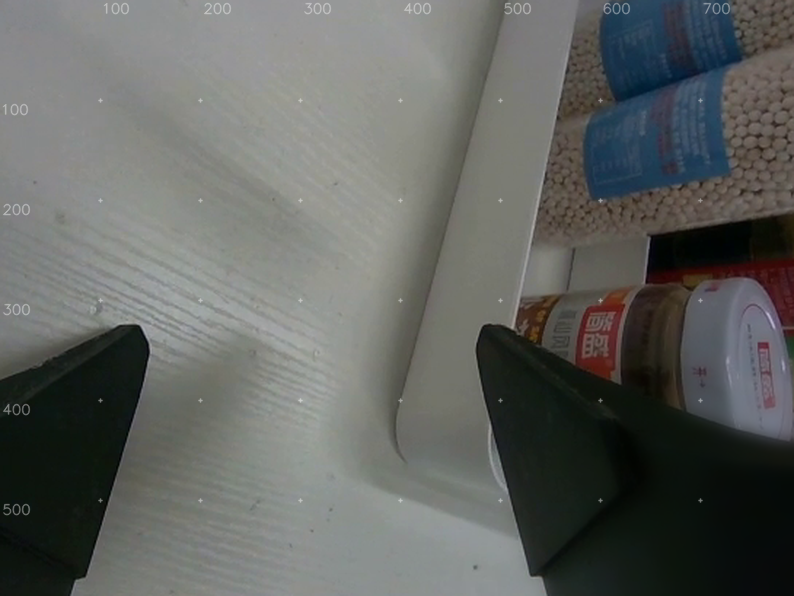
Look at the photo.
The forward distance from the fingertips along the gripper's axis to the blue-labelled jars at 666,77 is 13.3 cm.
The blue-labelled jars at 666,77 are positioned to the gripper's right.
